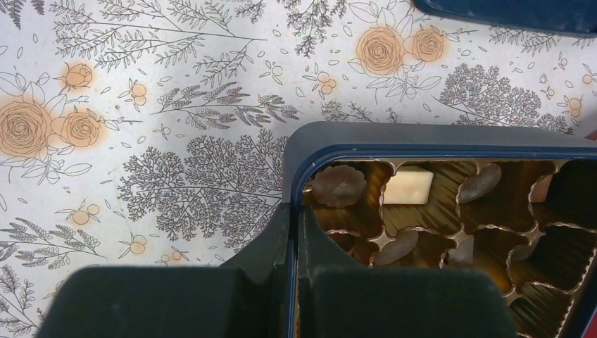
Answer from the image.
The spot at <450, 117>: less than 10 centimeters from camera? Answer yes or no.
No
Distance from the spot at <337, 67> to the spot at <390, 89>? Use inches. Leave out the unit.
2
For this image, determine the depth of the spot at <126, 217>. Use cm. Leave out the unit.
23
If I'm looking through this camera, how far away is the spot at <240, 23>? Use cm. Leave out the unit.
23
